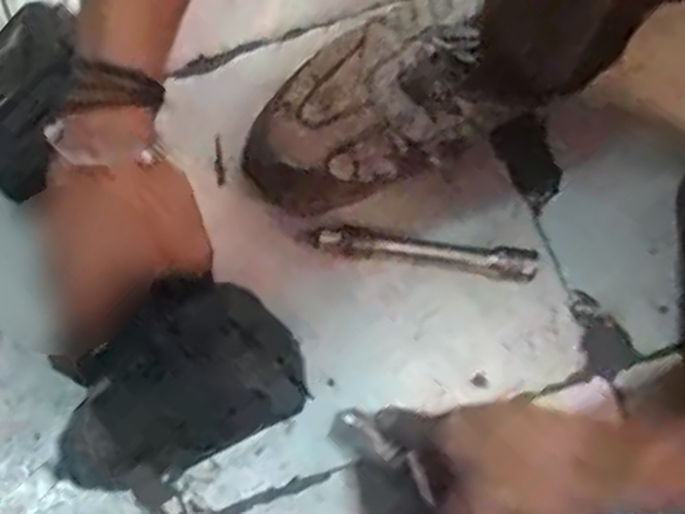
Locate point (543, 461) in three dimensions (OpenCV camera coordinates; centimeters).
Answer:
(9.5, 10.2, 44.0)

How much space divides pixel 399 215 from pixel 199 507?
0.246 metres

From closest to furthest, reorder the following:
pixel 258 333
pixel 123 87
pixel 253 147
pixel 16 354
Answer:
pixel 123 87 → pixel 258 333 → pixel 16 354 → pixel 253 147

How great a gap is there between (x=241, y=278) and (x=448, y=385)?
0.512 ft

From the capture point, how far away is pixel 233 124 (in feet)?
1.949

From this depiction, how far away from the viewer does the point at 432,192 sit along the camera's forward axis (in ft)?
2.008

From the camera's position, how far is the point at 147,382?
43.6cm

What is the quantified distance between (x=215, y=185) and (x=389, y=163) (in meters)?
0.119

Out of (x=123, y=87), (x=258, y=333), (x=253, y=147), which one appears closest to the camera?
(x=123, y=87)

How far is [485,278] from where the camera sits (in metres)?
0.613

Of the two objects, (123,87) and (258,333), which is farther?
(258,333)

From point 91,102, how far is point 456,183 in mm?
296

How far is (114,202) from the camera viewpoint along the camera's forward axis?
40.5 cm

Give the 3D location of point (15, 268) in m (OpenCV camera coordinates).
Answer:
(-0.221, 0.007, 0.530)

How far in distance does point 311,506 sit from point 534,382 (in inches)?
6.82

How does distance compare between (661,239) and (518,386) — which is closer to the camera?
(518,386)

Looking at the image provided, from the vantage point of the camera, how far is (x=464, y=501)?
45.4 cm

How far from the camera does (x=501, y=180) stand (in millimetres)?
620

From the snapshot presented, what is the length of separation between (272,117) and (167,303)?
0.189 meters

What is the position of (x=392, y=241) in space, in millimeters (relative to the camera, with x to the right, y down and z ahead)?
(30, -10, 584)

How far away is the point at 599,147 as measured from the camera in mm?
660

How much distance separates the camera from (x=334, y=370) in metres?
0.572

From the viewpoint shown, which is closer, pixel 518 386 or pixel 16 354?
pixel 16 354
